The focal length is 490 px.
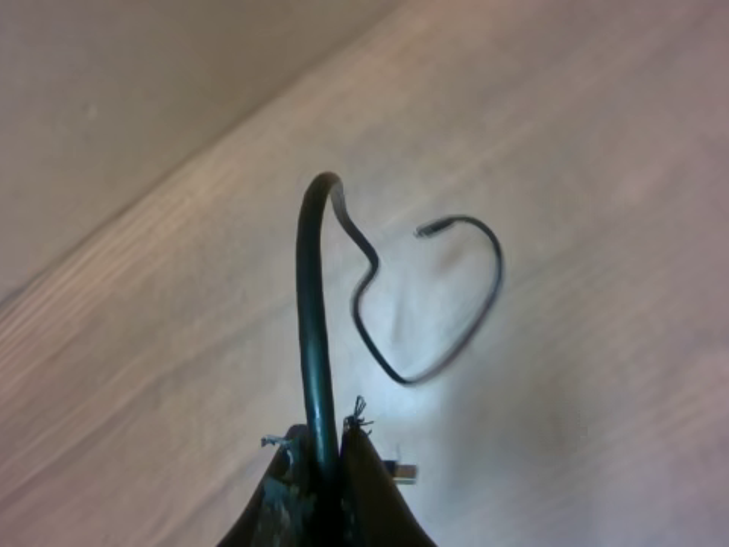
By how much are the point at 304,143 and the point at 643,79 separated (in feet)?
0.901

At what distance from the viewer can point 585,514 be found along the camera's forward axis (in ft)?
1.144

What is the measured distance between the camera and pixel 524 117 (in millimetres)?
402

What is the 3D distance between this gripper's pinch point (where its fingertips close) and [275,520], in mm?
37

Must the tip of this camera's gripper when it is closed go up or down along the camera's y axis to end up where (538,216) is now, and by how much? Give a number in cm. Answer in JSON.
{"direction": "up", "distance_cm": 7.8}

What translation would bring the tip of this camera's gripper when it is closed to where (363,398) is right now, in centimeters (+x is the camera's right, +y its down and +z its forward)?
(0.4, 6.4, 29.3)

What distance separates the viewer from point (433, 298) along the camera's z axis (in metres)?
0.391

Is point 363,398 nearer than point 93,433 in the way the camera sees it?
Yes

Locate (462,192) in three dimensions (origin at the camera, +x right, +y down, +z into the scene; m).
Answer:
(0.078, -0.065, 0.400)

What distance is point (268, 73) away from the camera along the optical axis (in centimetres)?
42.0

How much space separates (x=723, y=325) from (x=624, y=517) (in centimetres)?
14.9

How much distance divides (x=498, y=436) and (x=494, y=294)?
0.346 feet

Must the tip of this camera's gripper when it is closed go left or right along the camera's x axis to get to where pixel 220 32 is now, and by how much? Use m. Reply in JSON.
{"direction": "left", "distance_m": 0.101}

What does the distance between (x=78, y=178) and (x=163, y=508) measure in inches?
11.14

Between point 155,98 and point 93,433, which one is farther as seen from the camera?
point 93,433

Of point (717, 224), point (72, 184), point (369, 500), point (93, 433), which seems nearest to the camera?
point (369, 500)

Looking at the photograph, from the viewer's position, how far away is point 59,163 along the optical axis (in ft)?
1.203

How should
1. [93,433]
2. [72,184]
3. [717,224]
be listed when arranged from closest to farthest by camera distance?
[717,224] < [72,184] < [93,433]

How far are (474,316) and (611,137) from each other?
17.4cm

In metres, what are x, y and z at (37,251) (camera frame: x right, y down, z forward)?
(-0.300, -0.020, 0.433)

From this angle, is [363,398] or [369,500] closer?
[369,500]

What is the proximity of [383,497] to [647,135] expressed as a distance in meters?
0.404

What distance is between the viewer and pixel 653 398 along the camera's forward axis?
1.158ft

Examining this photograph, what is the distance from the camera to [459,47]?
1.383 ft

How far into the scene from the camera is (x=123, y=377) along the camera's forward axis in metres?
0.428

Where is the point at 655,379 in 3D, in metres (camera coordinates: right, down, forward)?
(0.204, 0.074, 0.355)

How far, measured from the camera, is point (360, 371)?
0.392 meters
